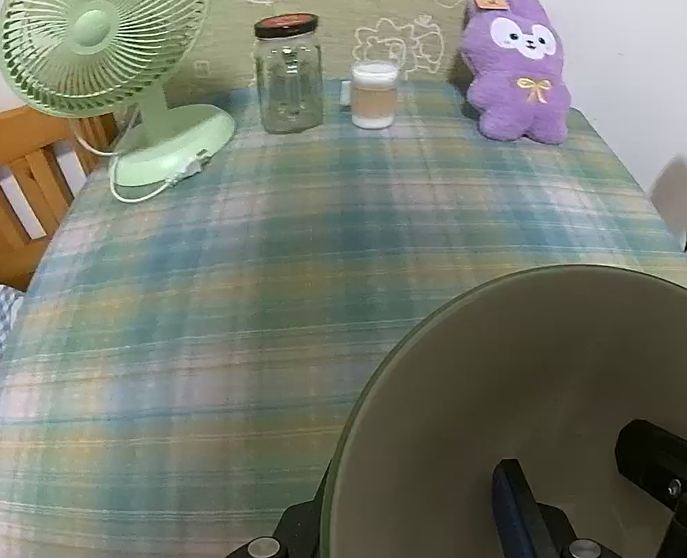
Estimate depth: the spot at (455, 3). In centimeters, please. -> 48.1 cm
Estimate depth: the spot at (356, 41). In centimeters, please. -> 53.1 cm
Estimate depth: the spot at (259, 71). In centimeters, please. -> 43.8 cm
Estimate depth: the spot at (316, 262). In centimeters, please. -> 34.6 cm
